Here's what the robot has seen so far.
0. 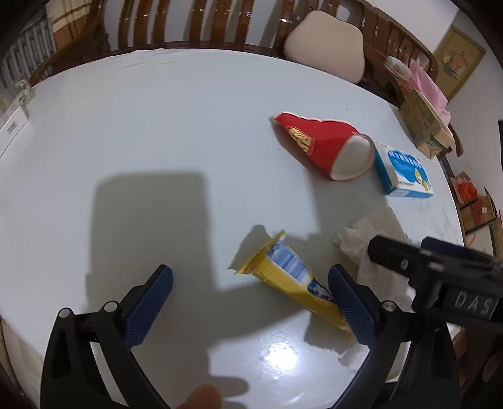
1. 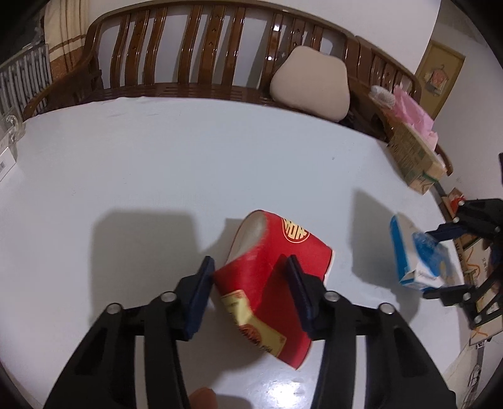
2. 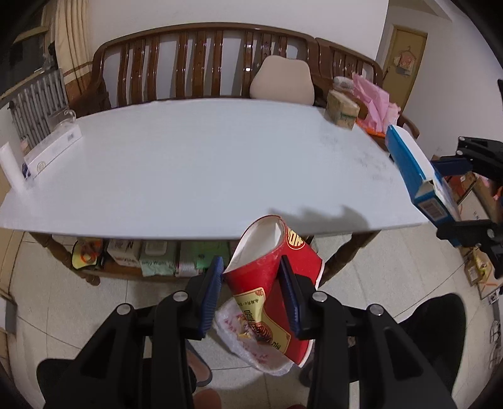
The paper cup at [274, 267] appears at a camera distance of 110 mm.
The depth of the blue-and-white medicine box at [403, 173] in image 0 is 164 mm.
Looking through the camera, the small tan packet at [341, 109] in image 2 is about 422 mm away.
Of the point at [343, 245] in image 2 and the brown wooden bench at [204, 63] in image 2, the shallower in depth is the point at [343, 245] in image 2.
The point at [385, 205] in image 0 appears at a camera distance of 168 mm.
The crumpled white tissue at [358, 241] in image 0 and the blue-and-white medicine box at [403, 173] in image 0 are 122 mm apart.
